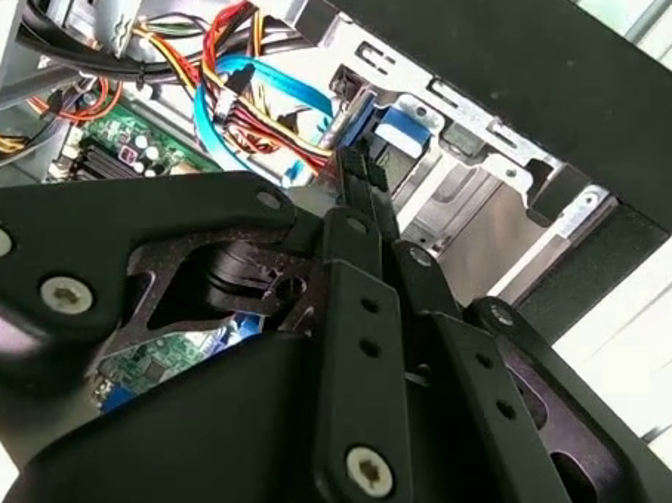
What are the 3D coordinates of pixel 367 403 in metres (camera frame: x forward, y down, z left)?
(0.075, 0.019, -0.004)

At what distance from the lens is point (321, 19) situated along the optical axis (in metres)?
0.171

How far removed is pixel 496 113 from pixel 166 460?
14.0 centimetres

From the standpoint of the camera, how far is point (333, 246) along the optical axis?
11.7 centimetres

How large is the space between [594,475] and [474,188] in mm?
272

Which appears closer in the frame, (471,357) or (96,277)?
(96,277)

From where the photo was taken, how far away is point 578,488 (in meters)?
0.104

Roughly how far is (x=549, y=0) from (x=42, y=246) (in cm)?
14.0

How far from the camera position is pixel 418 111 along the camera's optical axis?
0.189 meters

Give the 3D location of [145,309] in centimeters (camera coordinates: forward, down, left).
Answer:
(9.8, 1.0, 3.2)

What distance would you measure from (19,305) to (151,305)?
1.38 inches

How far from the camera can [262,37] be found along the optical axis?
27.3 centimetres

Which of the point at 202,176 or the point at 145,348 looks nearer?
the point at 202,176

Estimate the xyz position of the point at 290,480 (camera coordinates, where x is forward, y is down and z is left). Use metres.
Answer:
(0.067, 0.026, 0.005)

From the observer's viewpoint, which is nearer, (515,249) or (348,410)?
(348,410)

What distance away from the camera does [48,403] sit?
71 millimetres

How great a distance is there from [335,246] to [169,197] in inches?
1.38

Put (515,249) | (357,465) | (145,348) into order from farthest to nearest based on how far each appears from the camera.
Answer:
1. (145,348)
2. (515,249)
3. (357,465)

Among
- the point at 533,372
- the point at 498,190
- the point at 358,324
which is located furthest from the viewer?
the point at 498,190

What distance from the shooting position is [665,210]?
6.86 inches

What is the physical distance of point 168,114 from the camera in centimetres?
36.8

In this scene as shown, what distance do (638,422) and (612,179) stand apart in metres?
0.317

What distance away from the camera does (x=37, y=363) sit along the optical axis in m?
0.066
